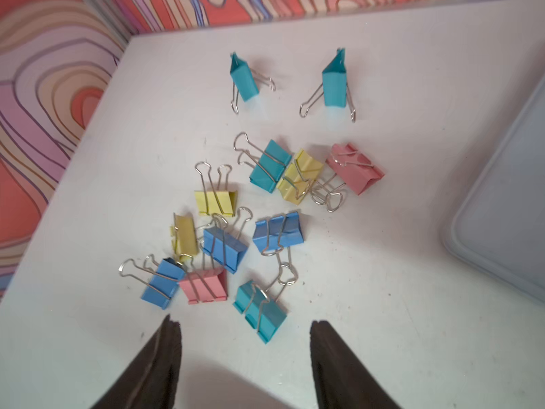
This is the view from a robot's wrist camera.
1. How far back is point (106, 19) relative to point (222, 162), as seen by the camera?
By about 0.151 meters.
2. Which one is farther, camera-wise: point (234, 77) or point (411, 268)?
My answer is point (234, 77).
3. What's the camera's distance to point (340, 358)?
The depth is 0.073 meters.
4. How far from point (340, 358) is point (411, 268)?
About 0.185 meters, straight-line.
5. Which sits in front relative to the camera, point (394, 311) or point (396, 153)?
Point (394, 311) is nearer.
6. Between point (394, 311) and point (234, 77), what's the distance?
Roughly 0.308 meters.
